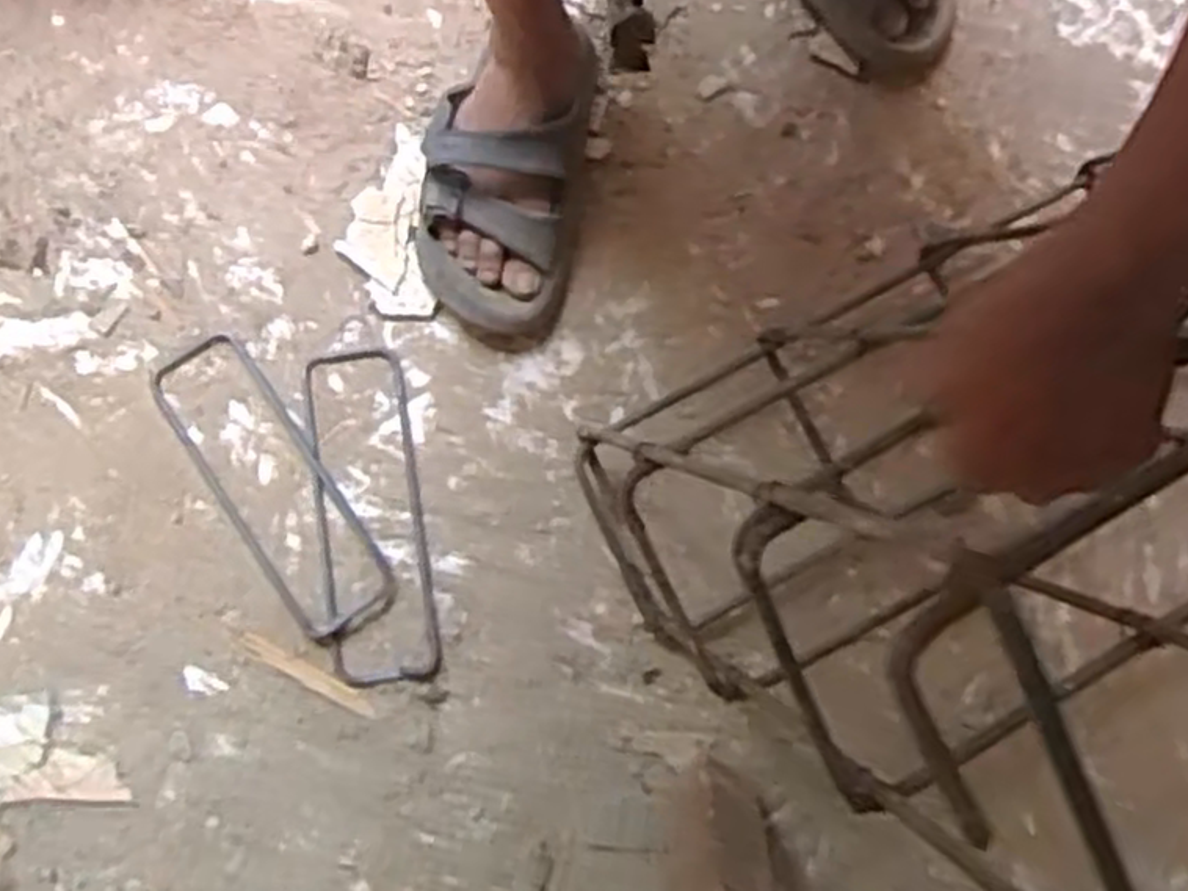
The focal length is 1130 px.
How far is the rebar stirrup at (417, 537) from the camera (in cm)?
82.8
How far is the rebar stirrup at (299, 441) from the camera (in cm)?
83.8
